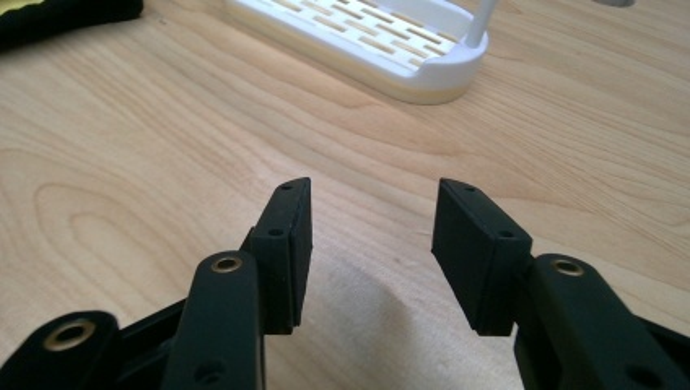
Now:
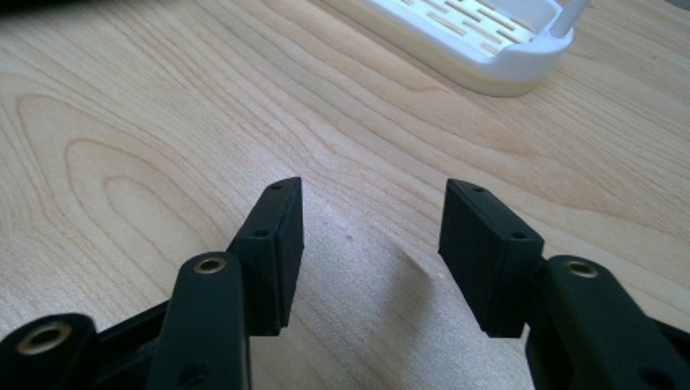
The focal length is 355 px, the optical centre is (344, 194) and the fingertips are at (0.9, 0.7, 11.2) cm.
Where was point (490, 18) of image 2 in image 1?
[418, 35]
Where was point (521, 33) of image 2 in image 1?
[447, 45]
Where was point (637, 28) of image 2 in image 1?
[561, 27]
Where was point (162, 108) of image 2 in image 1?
[121, 150]
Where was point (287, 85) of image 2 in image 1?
[233, 116]
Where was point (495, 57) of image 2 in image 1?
[418, 71]
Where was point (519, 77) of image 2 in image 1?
[445, 85]
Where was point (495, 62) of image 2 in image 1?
[418, 75]
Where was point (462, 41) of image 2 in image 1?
[391, 59]
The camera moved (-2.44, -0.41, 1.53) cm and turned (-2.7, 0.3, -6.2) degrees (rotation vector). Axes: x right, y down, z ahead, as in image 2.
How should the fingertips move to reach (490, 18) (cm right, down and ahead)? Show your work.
Same point in image 1: (418, 35)
Lens distortion: small
Without the rotation = (418, 35) rotated by (2.7, -0.3, 6.2) degrees = (436, 24)
Shift in x = 436 − 490 = -54 px
Pixels from centre = 436 − 344 = 92 px
Depth = (focal length × move right − pixels from centre × move ahead) / shift = (355 × (-2.44) − 92 × 1.53) / (-54) = (-866.2 − 140.76) / (-54) = -1006.96 / (-54) = 18.6 cm
Right of the camera ≈ 7.8 cm
Down from the camera ≈ -9.3 cm
Offset = (right, down, depth) − fingertips = (7.8, -9.3, 18.6) − (0.9, 0.7, 11.2) = (6.9, -10.0, 7.4) cm
Between the fingers? no
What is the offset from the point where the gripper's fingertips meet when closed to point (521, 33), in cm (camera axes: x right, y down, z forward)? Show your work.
Same point in image 1: (447, 45)
Lens distortion: small
Without the rotation = (447, 45) rotated by (2.7, -0.3, 6.2) degrees = (464, 37)
Shift in x = 464 − 521 = -57 px
Pixels from centre = 464 − 344 = 120 px
Depth = (focal length × move right − pixels from centre × move ahead) / shift = (355 × (-2.44) − 120 × 1.53) / (-57) = (-866.2 − 183.6) / (-57) = -1049.8 / (-57) = 18.4 cm
Right of the camera ≈ 9.3 cm
Down from the camera ≈ -8.5 cm
Offset = (right, down, depth) − fingertips = (9.3, -8.5, 18.4) − (0.9, 0.7, 11.2) = (8.4, -9.2, 7.2) cm
Between the fingers? no
